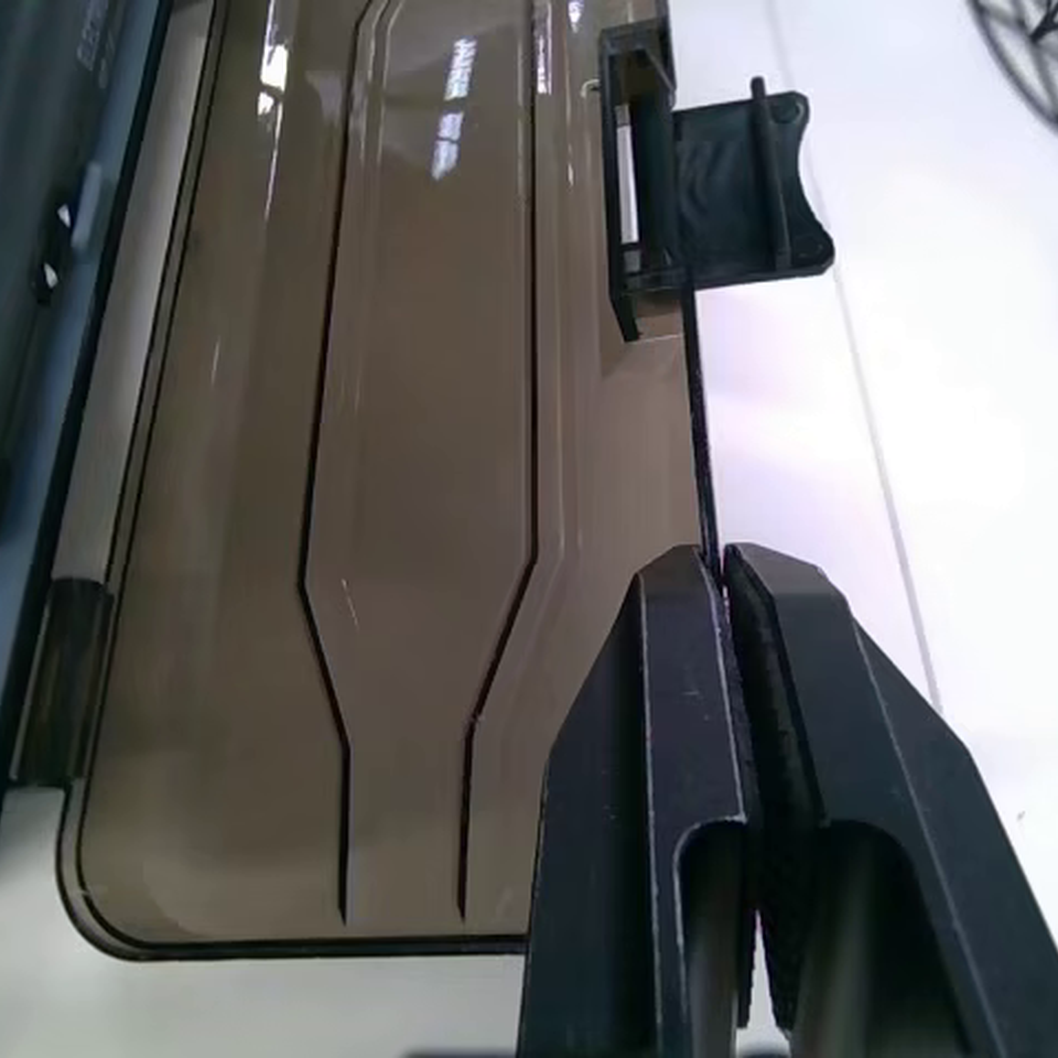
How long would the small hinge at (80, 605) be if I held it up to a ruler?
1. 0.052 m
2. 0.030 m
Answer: 2
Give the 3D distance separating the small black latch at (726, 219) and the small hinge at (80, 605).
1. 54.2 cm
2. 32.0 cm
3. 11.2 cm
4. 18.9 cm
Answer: 3
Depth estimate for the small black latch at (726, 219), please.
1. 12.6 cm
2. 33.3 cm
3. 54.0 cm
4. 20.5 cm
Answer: 1
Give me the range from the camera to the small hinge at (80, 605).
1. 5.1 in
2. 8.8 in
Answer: 1
